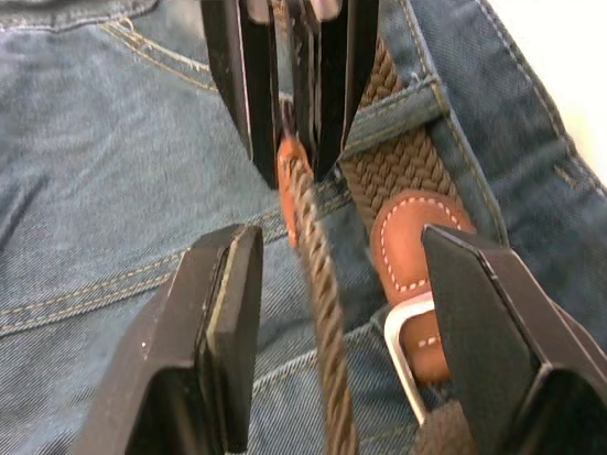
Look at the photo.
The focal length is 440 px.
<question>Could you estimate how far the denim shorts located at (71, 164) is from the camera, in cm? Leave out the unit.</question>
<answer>20.2</answer>
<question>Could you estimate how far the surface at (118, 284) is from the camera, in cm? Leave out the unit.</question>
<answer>18.4</answer>
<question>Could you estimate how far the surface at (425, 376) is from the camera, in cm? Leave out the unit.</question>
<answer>13.2</answer>
